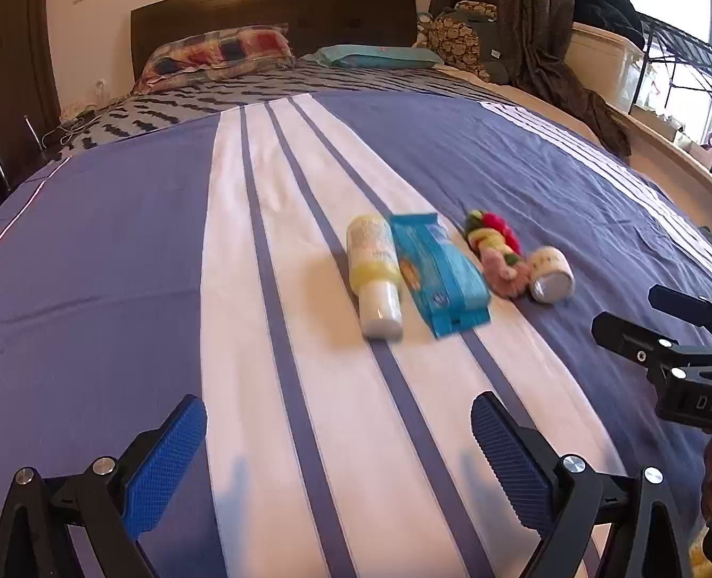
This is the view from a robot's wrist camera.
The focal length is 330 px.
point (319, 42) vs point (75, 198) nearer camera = point (75, 198)
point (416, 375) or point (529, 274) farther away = point (529, 274)
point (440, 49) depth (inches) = 51.4
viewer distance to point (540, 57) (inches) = 37.2
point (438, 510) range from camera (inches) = 4.5
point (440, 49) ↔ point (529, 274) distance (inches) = 65.9
